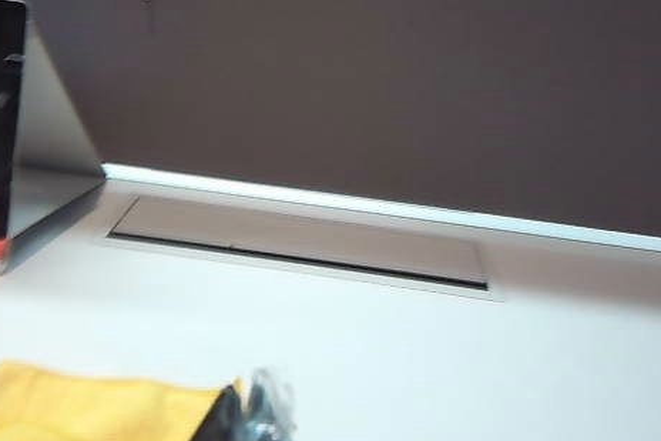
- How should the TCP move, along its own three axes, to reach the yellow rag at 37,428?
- Using the gripper's own axes, the move from the fingertips to the yellow rag at 37,428 is 14.4 cm to the left, 24.1 cm down and 16.1 cm forward.
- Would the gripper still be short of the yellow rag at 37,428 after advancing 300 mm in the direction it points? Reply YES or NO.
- NO
